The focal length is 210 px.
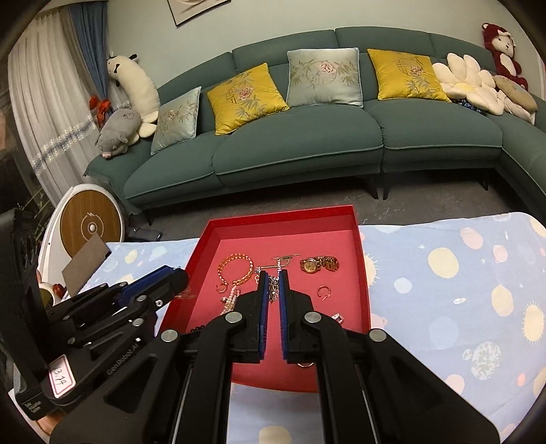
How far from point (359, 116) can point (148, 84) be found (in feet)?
5.533

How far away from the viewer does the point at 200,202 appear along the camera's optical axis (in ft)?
4.417

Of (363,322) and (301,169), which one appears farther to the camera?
(301,169)

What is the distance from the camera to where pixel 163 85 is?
4.186 feet

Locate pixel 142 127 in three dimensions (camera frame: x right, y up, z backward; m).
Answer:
(-0.950, 0.677, -1.195)

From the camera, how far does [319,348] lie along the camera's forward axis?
0.212ft

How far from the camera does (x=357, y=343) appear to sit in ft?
0.215

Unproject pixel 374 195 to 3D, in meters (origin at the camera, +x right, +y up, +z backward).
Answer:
(0.481, 0.123, -0.908)

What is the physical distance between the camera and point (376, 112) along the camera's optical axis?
2.422ft

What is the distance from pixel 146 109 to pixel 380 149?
67.10 inches

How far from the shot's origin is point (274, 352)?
20.7cm

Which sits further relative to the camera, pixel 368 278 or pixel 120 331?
pixel 368 278

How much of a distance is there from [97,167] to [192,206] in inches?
29.45

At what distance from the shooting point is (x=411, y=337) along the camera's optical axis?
168 mm

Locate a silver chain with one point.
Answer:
(273, 290)

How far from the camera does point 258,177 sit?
2.747 ft

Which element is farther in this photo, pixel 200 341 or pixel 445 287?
pixel 445 287

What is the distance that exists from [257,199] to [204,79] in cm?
96.1
